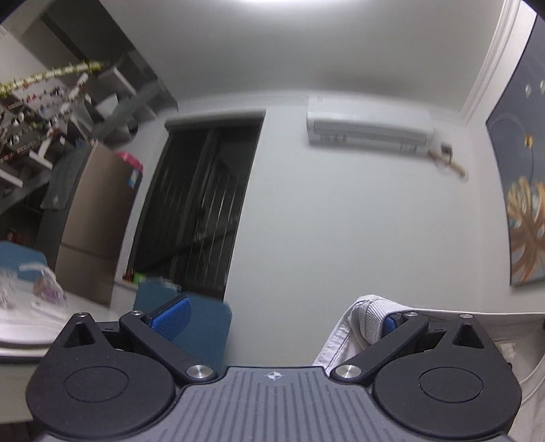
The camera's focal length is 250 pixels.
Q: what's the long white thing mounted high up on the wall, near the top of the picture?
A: it looks like a wall-mounted air conditioner.
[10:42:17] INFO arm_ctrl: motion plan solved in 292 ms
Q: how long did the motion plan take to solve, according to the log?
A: 292 ms
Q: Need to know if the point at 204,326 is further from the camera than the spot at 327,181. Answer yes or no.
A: No.
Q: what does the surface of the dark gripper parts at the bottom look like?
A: they're smooth and black, with small round screw-like spots on them.
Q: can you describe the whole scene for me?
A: it's an indoor room with pale walls, seen from low down and looking up. two black gripper fingers with blue inner pads fill the bottom, and some white fabric is bunched up by the right one. there's a tall dark doorway or opening in the back wall and a white unit mounted up high.
